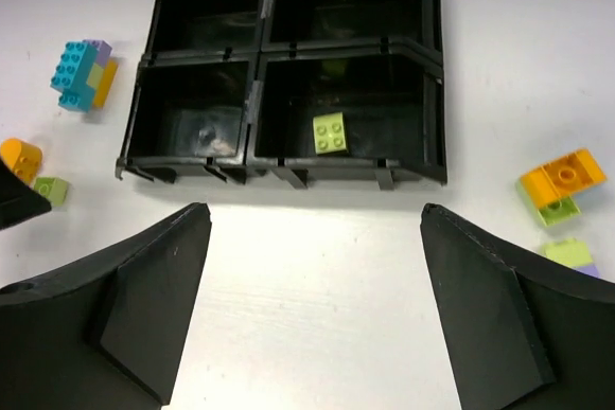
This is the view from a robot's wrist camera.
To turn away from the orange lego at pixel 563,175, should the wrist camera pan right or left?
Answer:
left
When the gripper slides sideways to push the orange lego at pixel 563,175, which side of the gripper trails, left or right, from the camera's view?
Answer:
left
